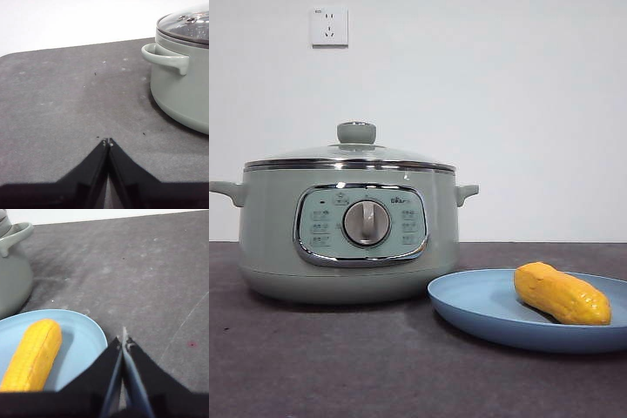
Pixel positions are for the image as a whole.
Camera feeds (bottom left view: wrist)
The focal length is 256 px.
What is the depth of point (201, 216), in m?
0.658
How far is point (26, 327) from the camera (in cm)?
34.8
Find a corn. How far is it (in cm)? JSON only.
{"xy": [33, 353], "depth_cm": 26.2}
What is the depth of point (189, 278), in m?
0.412
